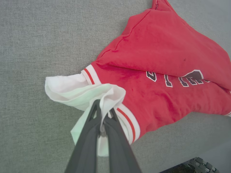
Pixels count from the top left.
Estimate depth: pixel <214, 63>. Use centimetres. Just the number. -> 24.3
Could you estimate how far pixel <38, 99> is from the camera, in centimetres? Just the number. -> 13.9
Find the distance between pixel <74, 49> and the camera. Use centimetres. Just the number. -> 16.6
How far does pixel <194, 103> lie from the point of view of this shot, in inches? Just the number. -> 7.9
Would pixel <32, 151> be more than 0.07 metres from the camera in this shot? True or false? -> true
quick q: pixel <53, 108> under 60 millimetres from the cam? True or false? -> false
